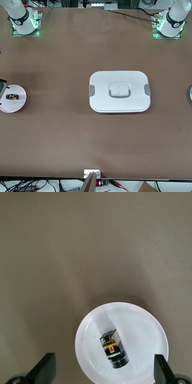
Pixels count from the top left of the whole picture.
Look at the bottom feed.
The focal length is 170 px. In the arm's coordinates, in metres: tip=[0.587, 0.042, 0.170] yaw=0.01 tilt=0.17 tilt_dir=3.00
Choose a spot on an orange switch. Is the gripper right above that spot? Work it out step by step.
Orange switch: at (115, 349)
Where the gripper would land: (125, 319)
Offset right in the image ≈ -0.015 m
Offset up in the image ≈ -0.049 m
Image right, in the arm's axes = (cos(yaw), sin(yaw)) = (cos(0.01), sin(0.01)) = (1.000, 0.010)
Image up, in the arm's axes = (-sin(yaw), cos(yaw)) = (-0.010, 1.000)
Move = offset right * image right + offset up * image up = -0.015 * (1.000, 0.010) + (-0.049) * (-0.010, 1.000) = (-0.015, -0.049) m
Goal = tip + move = (0.587, 0.042) + (-0.015, -0.049) = (0.572, -0.007) m
Length of the move = sqrt((-0.015)^2 + (-0.049)^2) = 0.051 m
Lined up (within 0.02 m)? 0.051 >= 0.02, so no
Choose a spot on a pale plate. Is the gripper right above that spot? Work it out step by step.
Pale plate: at (140, 322)
Where the gripper would land: (125, 319)
Offset right in the image ≈ 0.030 m
Offset up in the image ≈ -0.005 m
Image right, in the arm's axes = (cos(yaw), sin(yaw)) = (cos(0.01), sin(0.01)) = (1.000, 0.010)
Image up, in the arm's axes = (-sin(yaw), cos(yaw)) = (-0.010, 1.000)
Move = offset right * image right + offset up * image up = 0.030 * (1.000, 0.010) + (-0.005) * (-0.010, 1.000) = (0.030, -0.005) m
Goal = tip + move = (0.587, 0.042) + (0.030, -0.005) = (0.617, 0.037) m
Length of the move = sqrt(0.030^2 + (-0.005)^2) = 0.030 m
Lined up (within 0.02 m)? 0.030 >= 0.02, so no
